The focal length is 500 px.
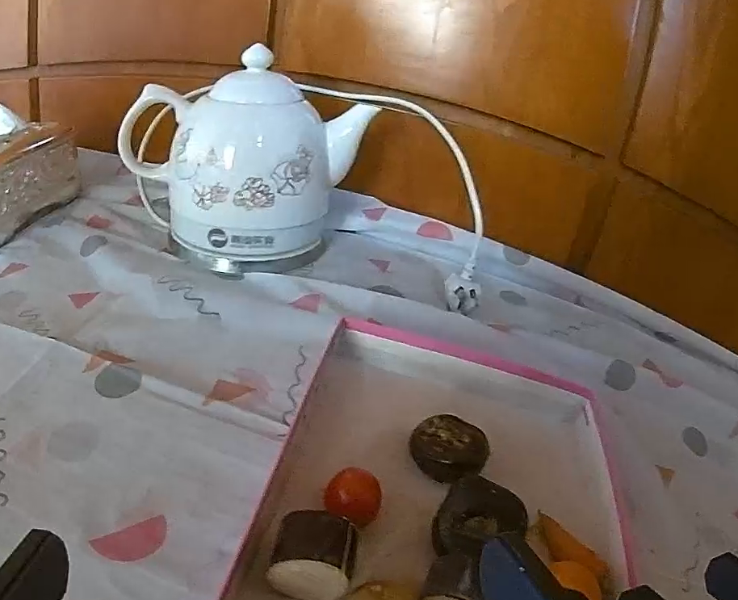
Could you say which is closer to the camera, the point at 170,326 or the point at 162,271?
the point at 170,326

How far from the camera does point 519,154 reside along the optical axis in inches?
19.72

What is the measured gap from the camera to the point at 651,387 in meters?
0.389

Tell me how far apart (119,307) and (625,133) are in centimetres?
51.4

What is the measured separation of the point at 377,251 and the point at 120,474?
13.55 inches

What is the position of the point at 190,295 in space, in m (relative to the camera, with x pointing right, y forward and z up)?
(-0.131, 0.351, 0.005)

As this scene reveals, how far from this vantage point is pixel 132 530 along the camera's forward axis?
18.9 cm

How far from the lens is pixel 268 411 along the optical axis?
0.279 meters

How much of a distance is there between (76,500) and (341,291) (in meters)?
0.252

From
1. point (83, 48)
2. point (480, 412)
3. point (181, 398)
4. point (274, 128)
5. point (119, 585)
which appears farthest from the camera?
point (83, 48)

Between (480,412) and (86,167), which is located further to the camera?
(86,167)

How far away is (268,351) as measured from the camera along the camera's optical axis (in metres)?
0.326

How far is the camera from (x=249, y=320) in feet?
1.140

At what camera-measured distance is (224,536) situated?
0.200 meters

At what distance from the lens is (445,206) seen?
54.2 cm

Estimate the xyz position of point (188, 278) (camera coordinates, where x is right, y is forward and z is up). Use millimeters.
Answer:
(-143, 380, 20)

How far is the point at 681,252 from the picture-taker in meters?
0.492

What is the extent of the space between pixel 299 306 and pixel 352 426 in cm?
12.3

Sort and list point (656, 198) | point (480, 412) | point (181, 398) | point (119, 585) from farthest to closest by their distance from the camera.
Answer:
1. point (656, 198)
2. point (480, 412)
3. point (181, 398)
4. point (119, 585)

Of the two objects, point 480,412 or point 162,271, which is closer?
point 480,412

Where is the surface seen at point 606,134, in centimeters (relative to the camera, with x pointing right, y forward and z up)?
(25.6, 46.5, 18.2)

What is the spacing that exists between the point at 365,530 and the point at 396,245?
34.6cm

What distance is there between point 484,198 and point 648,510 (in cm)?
35.5
